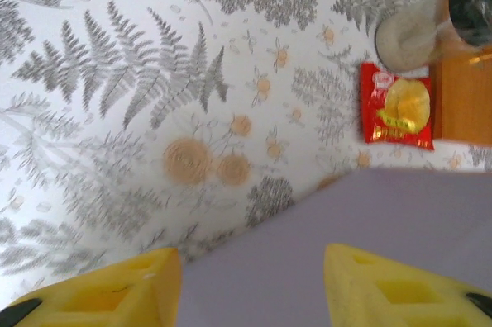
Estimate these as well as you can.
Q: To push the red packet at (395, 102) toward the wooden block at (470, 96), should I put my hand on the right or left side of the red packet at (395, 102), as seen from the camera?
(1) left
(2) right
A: 1
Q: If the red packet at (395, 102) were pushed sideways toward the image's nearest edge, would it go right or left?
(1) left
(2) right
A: 2
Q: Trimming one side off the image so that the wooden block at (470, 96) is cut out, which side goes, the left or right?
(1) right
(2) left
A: 1
